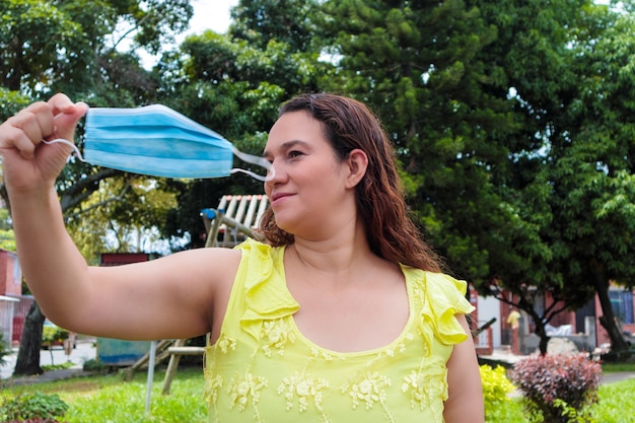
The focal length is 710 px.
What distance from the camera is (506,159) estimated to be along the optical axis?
49.2 feet

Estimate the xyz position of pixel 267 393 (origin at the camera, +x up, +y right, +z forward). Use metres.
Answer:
(-0.36, -0.10, 1.39)

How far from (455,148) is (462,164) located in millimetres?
933

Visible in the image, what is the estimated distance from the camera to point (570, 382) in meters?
6.25

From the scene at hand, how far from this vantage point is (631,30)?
16.1 m

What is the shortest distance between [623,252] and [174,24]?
427 inches

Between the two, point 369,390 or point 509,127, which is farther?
point 509,127

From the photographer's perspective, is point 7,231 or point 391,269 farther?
point 7,231

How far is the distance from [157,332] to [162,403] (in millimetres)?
6651

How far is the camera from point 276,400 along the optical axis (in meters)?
1.39

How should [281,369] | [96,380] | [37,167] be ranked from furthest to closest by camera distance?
[96,380] → [281,369] → [37,167]

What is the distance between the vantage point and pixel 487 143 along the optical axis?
45.4 ft

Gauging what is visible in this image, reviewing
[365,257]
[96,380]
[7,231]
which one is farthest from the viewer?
[7,231]

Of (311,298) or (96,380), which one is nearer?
(311,298)

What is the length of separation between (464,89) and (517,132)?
3.50 m

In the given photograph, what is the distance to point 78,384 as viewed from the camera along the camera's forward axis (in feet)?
38.0

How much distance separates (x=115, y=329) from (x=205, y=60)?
14614 millimetres

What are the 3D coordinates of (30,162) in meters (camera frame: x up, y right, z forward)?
(0.08, -0.48, 1.17)

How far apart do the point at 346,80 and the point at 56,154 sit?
39.6ft

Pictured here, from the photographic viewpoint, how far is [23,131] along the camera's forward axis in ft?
3.76

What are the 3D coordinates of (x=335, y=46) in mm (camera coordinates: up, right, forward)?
(3355, 360, 14336)

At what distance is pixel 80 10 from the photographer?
40.5 ft

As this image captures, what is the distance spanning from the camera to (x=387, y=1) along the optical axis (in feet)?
44.0
